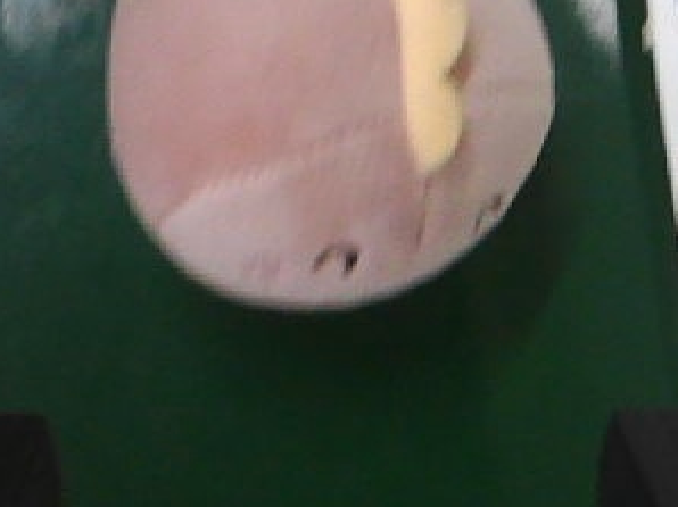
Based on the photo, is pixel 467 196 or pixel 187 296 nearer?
pixel 467 196

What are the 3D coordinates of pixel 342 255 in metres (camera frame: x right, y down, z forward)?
(0.000, 0.000, 0.199)

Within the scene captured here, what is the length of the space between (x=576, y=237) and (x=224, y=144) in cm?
10.3

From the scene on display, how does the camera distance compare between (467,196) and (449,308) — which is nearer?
(467,196)

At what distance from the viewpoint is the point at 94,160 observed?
10.15 inches

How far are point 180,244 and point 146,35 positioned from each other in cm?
3.7

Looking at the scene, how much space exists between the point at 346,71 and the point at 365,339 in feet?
0.280

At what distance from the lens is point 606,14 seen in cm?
26.3

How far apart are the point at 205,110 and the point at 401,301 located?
0.084 meters

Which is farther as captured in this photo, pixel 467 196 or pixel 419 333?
pixel 419 333

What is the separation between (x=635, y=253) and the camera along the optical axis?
0.257m

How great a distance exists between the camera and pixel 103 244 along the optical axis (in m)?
0.256

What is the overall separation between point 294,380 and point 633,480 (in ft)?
0.520

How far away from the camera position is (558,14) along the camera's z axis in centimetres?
26.5

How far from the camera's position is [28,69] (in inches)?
10.26

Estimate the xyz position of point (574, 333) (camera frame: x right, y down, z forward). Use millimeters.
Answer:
(53, 18, 255)

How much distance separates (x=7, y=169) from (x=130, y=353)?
2.02 inches

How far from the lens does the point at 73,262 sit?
0.255 meters

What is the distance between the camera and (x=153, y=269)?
255 millimetres

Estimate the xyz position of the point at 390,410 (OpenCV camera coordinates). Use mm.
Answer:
(11, 35, 253)

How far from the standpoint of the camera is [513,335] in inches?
10.03
